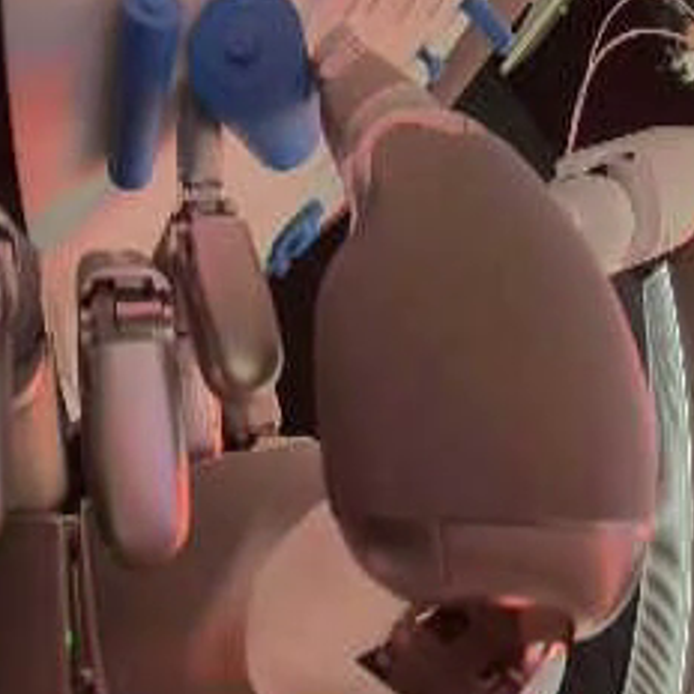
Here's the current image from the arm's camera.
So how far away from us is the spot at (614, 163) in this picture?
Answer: ~36.8cm
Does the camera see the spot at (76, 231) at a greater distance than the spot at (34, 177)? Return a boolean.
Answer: true
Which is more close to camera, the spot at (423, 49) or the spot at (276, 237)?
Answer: the spot at (423, 49)
